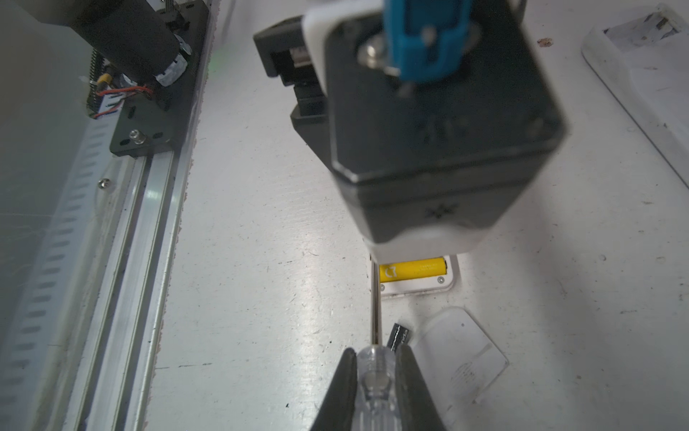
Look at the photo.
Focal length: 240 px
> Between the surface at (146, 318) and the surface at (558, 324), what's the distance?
28.1 centimeters
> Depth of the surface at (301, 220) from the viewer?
18.6 centimeters
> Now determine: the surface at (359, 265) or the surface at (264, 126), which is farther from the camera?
the surface at (264, 126)
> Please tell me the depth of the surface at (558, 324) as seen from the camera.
13.8 centimeters
